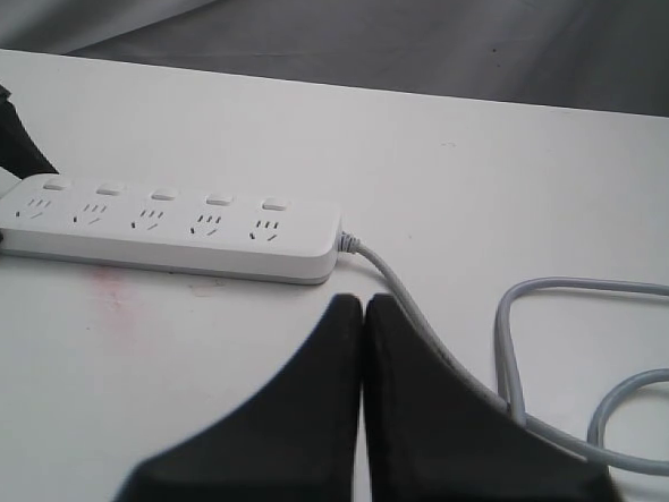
The lateral offset of the switches at (161, 196) from the gripper fingertips is 146 millimetres left.
